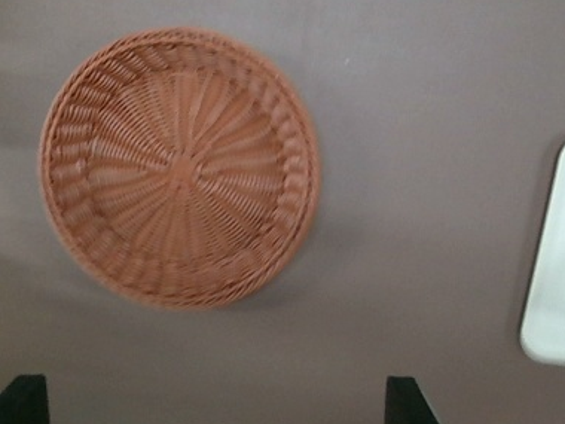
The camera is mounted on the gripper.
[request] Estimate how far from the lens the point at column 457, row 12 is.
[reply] 0.608m
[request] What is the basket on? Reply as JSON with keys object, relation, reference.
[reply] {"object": "basket", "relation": "on", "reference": "grey surface"}
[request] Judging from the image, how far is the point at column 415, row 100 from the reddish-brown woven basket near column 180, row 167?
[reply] 0.266m
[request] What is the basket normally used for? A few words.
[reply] holding bread, fruit or small items
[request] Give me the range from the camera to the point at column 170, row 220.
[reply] 0.642m
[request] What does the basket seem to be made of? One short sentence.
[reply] It seems to be made of woven wicker or a wicker-like material.
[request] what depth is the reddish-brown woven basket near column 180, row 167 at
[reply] 0.630m
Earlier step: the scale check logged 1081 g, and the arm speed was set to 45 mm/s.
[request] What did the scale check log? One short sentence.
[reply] The scale check logged 1081 g.
